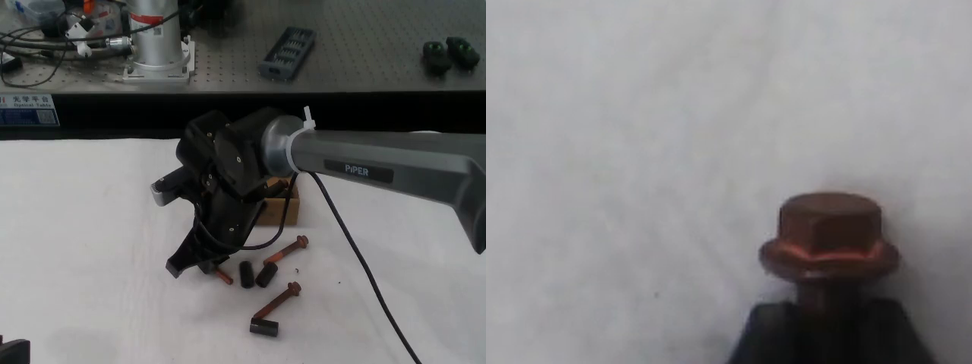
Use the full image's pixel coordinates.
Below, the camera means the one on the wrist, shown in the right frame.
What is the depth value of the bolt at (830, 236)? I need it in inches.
about 3.9in

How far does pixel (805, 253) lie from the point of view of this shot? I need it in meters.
about 0.101m

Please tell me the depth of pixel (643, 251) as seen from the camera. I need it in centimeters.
about 12.0cm

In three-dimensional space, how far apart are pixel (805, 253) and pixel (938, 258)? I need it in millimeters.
about 24mm

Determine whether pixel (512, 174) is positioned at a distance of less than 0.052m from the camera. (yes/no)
no

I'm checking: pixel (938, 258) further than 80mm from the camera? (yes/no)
yes

